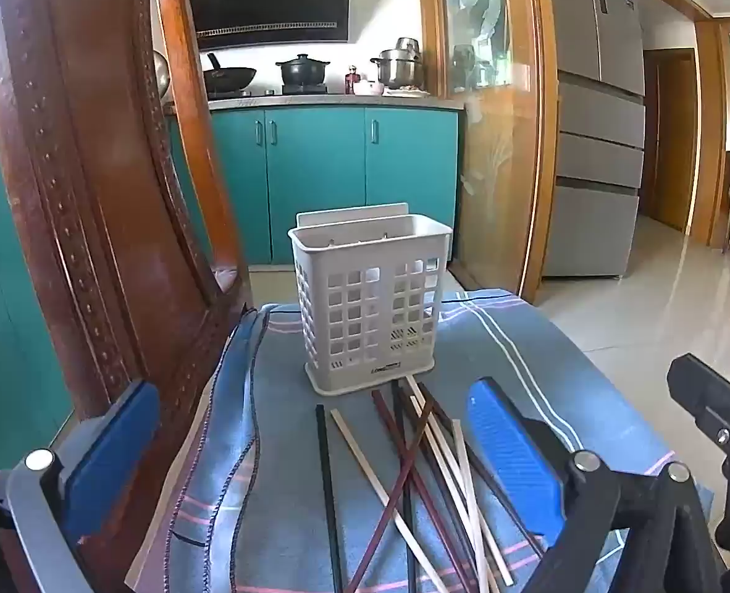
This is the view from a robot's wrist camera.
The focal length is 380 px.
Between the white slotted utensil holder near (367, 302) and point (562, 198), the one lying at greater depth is point (562, 198).
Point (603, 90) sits 1.35 m from the camera.
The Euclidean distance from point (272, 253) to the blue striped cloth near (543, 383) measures 1.46 m.
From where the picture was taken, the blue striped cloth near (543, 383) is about 0.38 m away.
